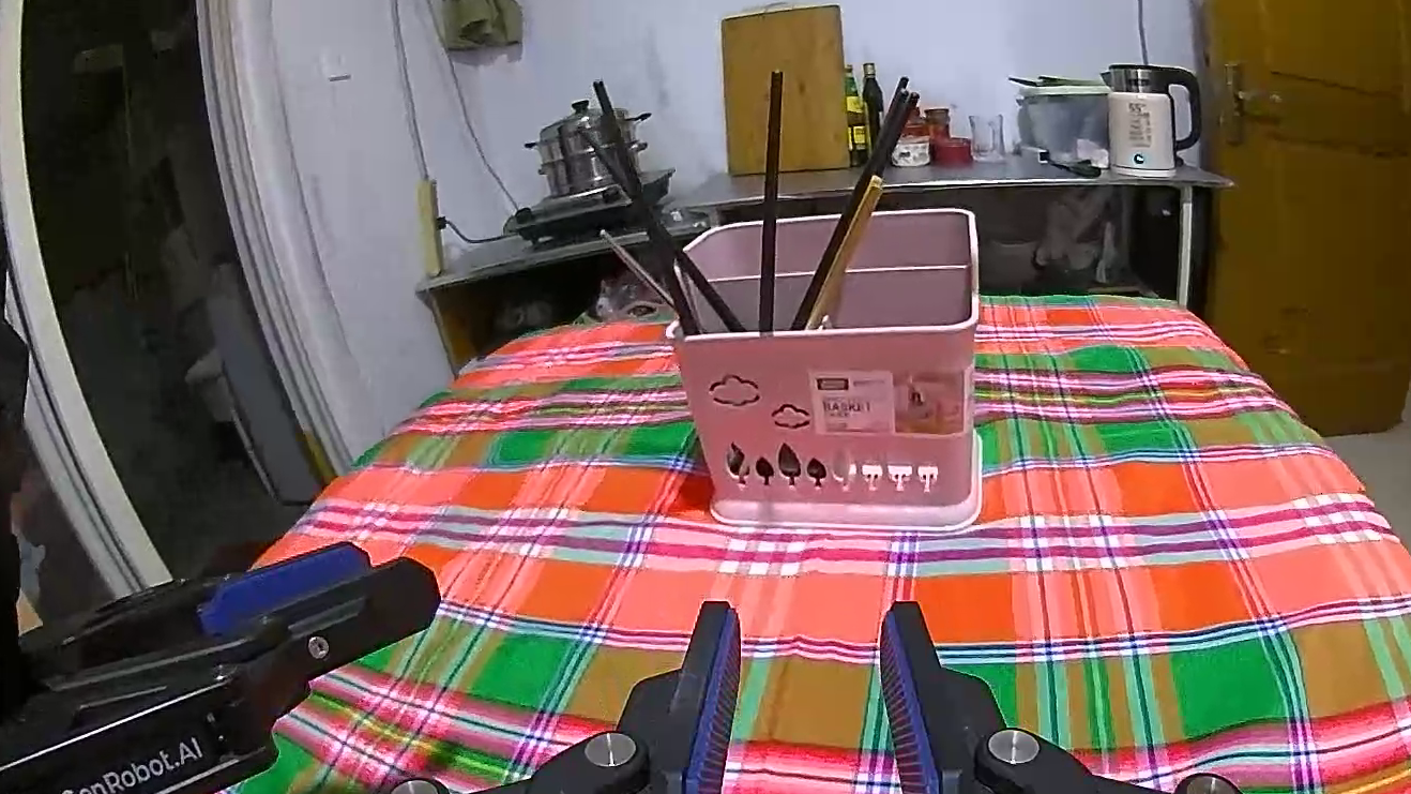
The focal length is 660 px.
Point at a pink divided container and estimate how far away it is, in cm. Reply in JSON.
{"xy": [848, 422], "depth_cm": 30.5}
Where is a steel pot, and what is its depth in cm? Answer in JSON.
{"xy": [574, 166], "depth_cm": 133.0}
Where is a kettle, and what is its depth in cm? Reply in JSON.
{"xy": [1144, 141], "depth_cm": 106.8}
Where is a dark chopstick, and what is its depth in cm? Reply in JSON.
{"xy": [764, 326], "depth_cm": 31.1}
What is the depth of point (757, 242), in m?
0.36
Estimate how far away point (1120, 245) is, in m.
1.50
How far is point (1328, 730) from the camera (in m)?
0.17
